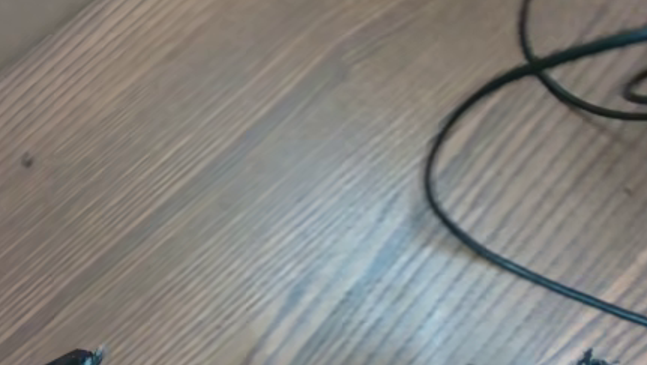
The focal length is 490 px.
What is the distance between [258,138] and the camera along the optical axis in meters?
0.311

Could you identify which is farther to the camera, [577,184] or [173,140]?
[173,140]

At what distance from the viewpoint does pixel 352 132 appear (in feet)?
1.003

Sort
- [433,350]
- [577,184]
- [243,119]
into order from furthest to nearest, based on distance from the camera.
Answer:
[243,119] > [577,184] > [433,350]

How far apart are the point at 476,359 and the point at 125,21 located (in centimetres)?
31.9

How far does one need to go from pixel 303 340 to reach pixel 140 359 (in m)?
0.093

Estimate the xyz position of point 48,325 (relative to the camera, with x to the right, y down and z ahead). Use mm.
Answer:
(-159, 83, 284)

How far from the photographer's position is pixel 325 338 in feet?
0.867

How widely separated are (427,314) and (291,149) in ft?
0.419

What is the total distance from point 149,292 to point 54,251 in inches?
2.64

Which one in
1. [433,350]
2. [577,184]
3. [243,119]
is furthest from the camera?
[243,119]

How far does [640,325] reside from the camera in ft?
0.816

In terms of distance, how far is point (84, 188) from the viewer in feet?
1.023

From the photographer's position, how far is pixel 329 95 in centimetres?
31.6

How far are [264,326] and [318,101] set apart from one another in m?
0.143

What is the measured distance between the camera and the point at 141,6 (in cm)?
35.7

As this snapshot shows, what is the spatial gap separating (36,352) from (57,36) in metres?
0.215

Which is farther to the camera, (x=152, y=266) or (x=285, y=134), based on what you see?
(x=285, y=134)

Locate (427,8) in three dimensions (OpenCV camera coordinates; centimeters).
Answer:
(7.0, -11.7, 33.2)

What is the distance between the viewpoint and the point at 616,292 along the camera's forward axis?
0.840 ft

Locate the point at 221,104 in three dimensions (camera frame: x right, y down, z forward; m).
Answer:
(-0.066, -0.050, 0.323)

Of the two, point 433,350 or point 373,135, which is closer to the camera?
point 433,350

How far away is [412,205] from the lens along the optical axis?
285 millimetres
